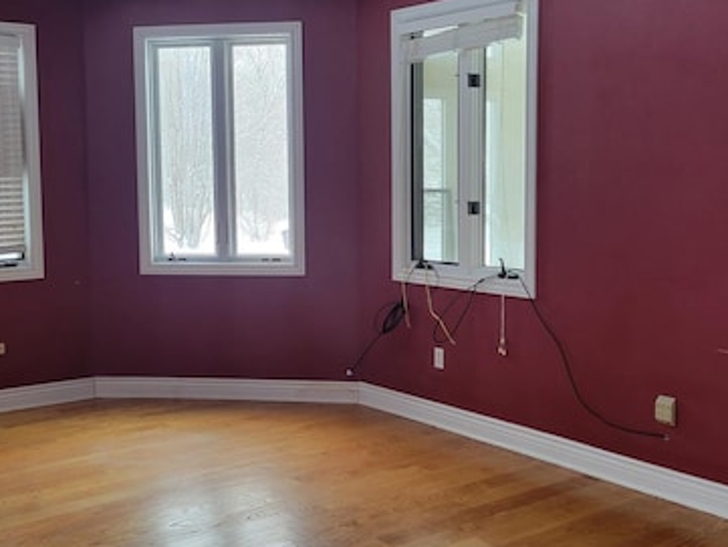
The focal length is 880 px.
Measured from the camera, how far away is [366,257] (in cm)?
502

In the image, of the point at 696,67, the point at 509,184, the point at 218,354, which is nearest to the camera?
the point at 696,67

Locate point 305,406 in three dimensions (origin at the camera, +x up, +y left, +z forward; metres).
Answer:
(-0.76, 0.34, 5.05)

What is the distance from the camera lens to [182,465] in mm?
4067

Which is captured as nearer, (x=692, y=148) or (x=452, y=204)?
(x=692, y=148)

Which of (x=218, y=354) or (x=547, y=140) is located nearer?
(x=547, y=140)

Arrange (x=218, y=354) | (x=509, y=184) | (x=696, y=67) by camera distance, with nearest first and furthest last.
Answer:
(x=696, y=67)
(x=509, y=184)
(x=218, y=354)

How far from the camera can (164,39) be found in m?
4.96

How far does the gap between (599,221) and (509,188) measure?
0.54 meters

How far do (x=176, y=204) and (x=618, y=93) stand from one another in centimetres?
260

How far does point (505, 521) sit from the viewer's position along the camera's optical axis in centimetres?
348

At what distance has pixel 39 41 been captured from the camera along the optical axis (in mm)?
4837

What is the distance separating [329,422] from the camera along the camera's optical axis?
15.6 ft

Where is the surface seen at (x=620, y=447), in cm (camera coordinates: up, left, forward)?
(-75, -110, 392)

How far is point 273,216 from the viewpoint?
5106 millimetres

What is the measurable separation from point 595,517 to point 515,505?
12.3 inches

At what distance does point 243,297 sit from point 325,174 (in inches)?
34.1

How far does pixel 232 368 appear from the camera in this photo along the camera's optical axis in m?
5.19

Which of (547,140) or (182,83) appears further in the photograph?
(182,83)

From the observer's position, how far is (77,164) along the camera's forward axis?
5.03 meters

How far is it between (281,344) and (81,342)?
1.20m

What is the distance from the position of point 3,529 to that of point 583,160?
284 centimetres

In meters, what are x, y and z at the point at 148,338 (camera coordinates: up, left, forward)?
(-0.38, 1.29, 5.21)
